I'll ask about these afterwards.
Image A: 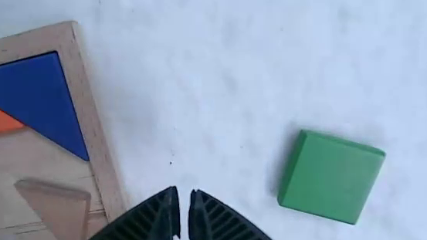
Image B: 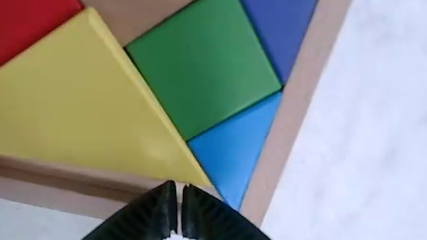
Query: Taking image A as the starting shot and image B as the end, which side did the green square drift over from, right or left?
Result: right
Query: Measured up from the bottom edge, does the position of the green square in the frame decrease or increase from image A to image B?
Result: increase
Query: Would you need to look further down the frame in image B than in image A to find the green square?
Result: no
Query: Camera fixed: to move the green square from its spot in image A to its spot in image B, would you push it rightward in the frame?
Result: no
